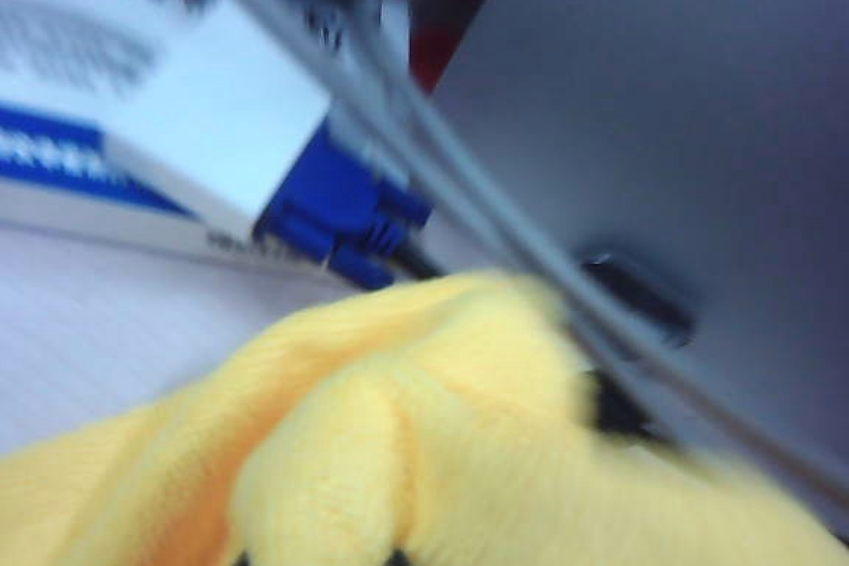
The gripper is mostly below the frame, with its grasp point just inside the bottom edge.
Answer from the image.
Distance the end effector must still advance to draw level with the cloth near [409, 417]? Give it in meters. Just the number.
0.028

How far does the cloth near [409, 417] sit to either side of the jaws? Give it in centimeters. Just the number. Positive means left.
-1.2

